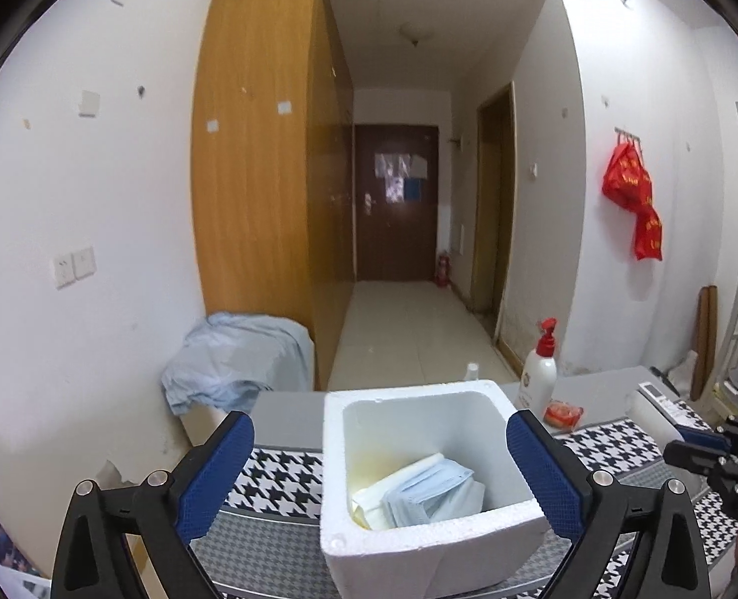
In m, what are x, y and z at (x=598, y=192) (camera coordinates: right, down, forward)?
(1.071, -0.532, 1.085)

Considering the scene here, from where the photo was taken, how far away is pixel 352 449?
26.6 centimetres

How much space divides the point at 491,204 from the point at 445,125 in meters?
1.526

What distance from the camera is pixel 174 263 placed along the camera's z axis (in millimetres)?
1161

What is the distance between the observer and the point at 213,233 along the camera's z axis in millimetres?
1318

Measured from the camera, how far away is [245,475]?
1.168 feet

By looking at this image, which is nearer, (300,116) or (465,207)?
(300,116)

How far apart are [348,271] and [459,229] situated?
4.365 feet

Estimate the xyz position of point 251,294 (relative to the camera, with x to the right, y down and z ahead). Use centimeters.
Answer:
(-57.2, -2.9, 141.6)

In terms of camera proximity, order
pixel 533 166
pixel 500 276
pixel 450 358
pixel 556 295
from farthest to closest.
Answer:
pixel 500 276
pixel 450 358
pixel 533 166
pixel 556 295

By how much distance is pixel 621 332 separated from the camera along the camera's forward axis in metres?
1.301

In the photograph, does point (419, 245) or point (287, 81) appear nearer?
point (287, 81)

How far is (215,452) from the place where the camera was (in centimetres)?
7.9

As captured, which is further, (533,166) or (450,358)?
(450,358)

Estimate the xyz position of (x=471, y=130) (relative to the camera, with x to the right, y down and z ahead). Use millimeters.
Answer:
(998, -1719, 2617)

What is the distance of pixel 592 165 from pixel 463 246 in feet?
6.924

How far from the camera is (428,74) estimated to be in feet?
8.866

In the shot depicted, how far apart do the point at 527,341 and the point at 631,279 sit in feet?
2.579

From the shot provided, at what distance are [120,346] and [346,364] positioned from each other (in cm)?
149.5

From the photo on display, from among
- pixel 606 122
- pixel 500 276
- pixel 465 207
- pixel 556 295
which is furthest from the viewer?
pixel 465 207

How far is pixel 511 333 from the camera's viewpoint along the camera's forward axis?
1.992 meters

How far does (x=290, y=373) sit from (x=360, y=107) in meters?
3.410

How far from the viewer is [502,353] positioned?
83.48 inches
